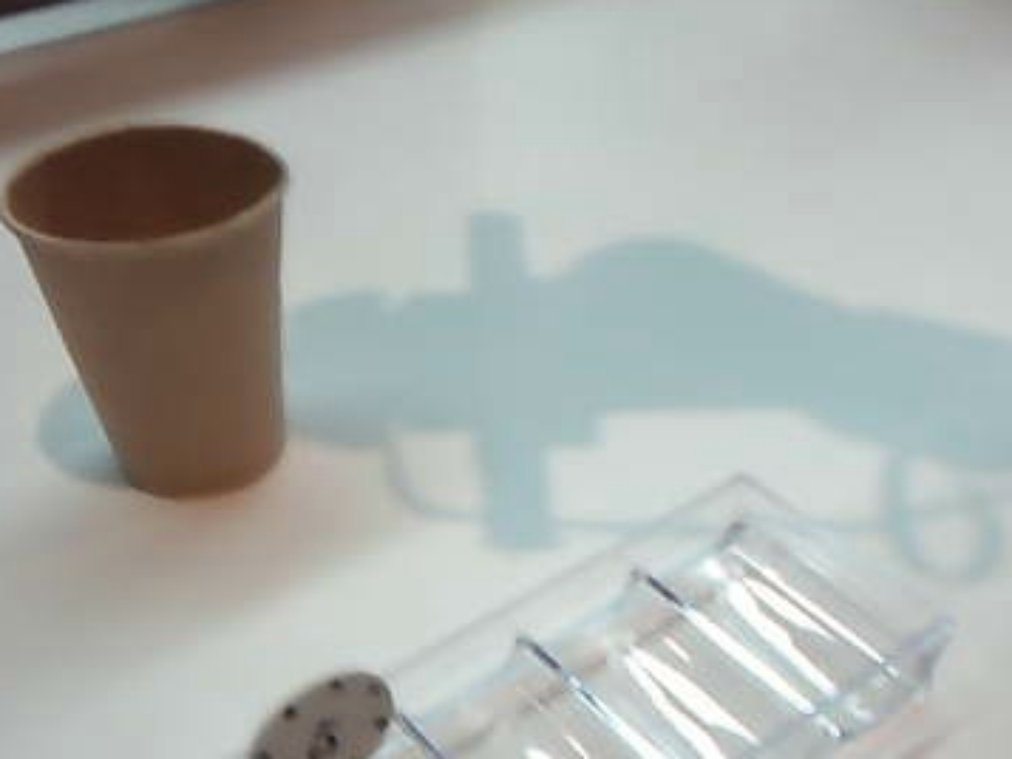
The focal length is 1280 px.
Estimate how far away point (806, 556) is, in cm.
37.3
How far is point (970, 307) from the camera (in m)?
0.47
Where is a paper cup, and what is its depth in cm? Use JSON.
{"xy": [154, 310], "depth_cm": 33.7}
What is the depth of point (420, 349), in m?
0.45
